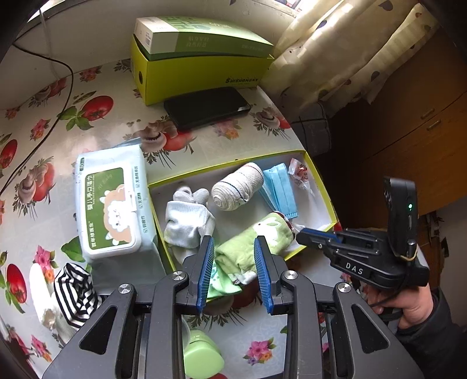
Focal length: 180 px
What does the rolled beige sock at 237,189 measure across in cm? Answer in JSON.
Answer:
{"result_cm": 4.3}
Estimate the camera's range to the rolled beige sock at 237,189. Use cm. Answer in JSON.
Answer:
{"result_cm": 21.8}
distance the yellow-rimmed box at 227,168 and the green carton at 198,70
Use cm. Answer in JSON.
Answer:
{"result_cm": 18.8}
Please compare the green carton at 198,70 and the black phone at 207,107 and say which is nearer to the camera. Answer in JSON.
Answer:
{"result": "green carton"}
